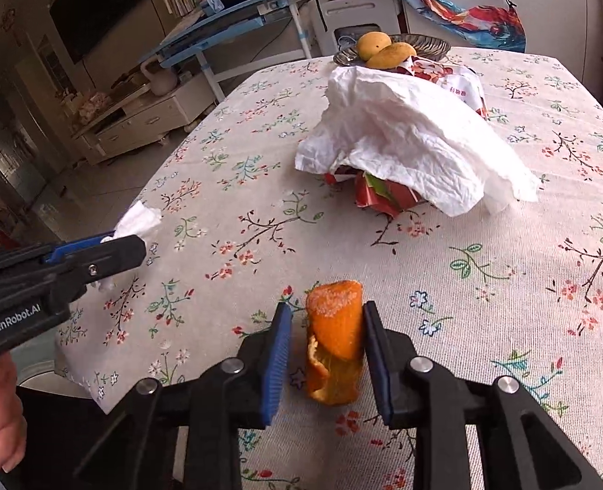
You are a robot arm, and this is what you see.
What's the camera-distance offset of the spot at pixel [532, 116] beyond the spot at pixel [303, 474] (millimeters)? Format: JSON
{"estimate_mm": 78}
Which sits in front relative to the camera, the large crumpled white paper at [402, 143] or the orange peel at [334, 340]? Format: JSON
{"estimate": "orange peel"}
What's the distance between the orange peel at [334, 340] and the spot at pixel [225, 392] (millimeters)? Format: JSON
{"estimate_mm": 45}
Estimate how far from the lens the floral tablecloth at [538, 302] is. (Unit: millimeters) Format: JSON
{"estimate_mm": 94}
